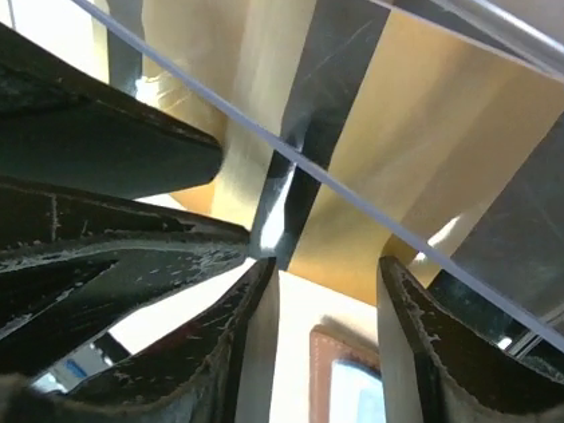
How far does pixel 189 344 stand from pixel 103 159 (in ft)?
0.176

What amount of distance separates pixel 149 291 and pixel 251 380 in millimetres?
39

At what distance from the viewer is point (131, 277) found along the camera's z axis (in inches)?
4.54

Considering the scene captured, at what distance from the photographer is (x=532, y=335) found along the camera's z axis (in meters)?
0.128

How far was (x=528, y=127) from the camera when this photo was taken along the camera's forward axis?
10.3cm

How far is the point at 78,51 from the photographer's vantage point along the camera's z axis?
0.210m

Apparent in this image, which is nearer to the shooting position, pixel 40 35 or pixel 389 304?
pixel 389 304

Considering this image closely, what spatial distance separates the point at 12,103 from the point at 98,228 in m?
0.029

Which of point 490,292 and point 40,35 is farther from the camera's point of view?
point 40,35

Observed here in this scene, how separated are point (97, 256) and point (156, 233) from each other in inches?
0.43

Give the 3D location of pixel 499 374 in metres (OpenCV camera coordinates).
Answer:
(0.029, 0.022, 0.076)

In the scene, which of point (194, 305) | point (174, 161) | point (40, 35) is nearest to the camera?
point (174, 161)

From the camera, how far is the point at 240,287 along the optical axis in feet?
0.402

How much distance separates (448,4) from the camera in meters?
0.112

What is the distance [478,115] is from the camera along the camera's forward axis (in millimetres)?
105

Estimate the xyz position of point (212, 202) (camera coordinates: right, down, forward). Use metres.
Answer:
(-0.018, -0.002, 0.155)

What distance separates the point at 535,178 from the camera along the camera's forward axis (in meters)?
0.109

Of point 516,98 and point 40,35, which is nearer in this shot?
point 516,98

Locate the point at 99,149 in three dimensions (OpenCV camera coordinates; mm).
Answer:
(-37, -13, 124)

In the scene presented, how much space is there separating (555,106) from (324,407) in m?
0.175

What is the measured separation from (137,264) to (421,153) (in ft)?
0.193

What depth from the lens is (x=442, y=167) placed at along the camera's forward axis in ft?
0.376

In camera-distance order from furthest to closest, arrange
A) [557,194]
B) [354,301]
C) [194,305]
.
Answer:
1. [194,305]
2. [354,301]
3. [557,194]
